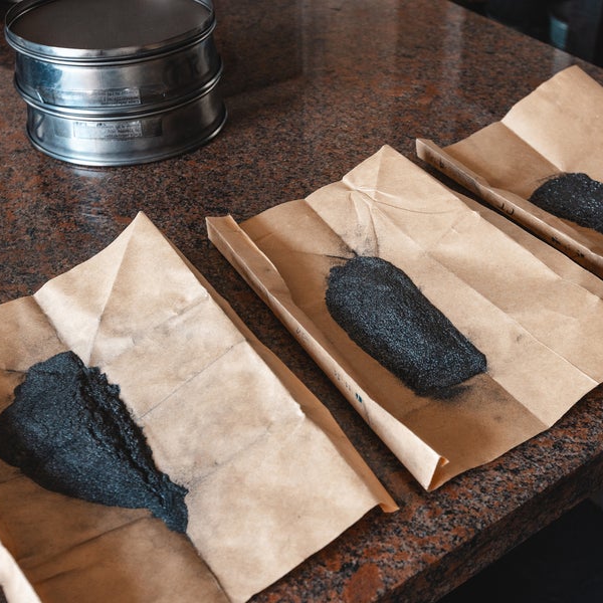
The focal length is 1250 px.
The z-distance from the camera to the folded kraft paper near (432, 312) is 37.2 inches.
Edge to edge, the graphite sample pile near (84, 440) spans 3.3 inches.
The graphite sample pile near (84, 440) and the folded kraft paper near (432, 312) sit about 10.8 inches from each other.
